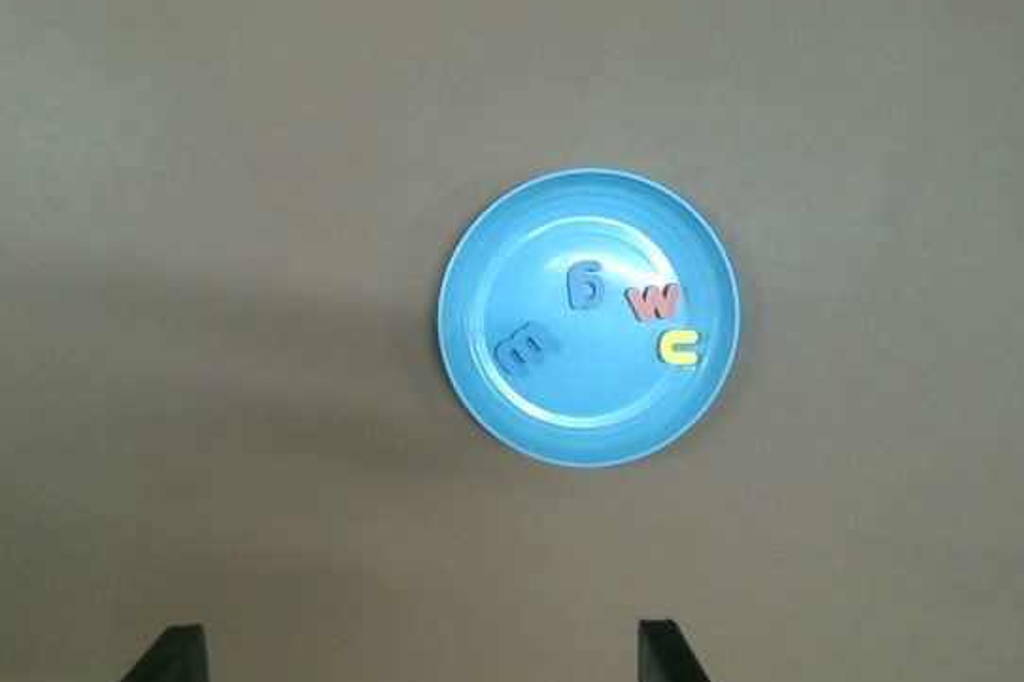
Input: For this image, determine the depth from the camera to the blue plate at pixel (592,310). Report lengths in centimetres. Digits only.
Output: 50.0
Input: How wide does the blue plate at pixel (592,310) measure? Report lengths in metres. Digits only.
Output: 0.197
